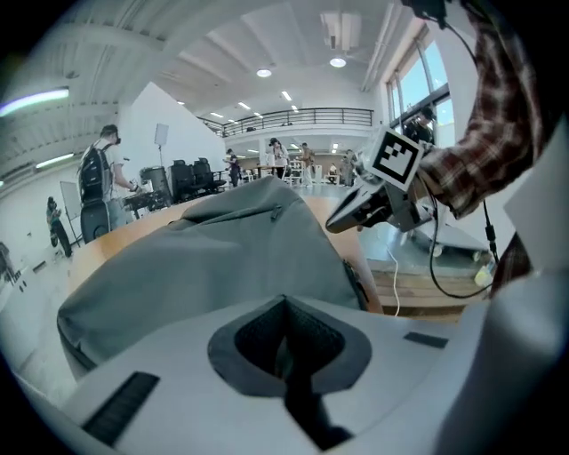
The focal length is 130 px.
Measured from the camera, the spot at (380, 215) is 220 millimeters away.
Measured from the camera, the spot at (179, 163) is 2599 millimeters away.
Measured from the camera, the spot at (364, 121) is 4187 millimeters away.
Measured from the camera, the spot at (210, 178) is 3290 millimeters away.
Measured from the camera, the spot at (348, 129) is 4589 millimeters away.
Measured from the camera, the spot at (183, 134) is 2887 millimeters away.
